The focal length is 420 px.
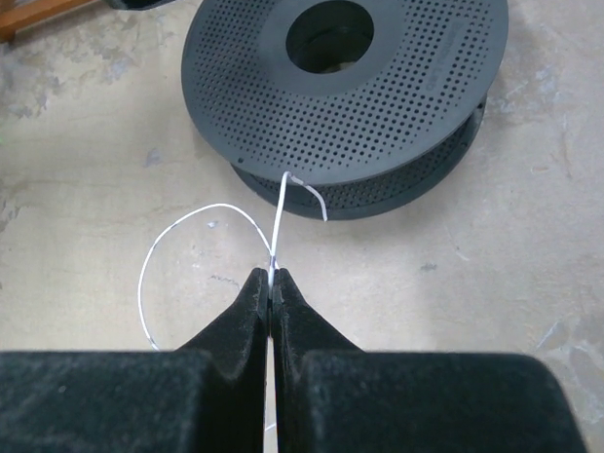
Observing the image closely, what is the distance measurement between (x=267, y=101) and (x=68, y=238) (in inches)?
8.44

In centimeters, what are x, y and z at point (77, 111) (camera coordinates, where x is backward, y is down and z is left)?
(-38.4, -10.8, 21.1)

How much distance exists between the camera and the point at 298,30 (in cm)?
27.8

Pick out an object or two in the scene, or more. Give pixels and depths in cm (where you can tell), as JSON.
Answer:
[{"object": "spool", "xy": [400, 91], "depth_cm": 24.0}, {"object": "cable", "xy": [280, 208]}]

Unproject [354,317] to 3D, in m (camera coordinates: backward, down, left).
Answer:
(-0.275, 0.059, -0.033)

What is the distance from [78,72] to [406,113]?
0.331m

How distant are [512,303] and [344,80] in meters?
0.165

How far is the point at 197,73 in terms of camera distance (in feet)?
0.907

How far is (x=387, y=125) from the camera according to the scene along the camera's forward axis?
236 mm

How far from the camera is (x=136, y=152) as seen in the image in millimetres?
354

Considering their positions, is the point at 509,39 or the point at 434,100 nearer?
the point at 434,100

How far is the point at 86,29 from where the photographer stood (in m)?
0.413

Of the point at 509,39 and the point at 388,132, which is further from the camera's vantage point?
the point at 509,39

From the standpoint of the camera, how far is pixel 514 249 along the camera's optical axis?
266 millimetres

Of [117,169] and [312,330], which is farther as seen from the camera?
[117,169]

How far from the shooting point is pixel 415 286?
0.272 metres

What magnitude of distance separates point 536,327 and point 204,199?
238 millimetres

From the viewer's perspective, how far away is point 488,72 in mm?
232
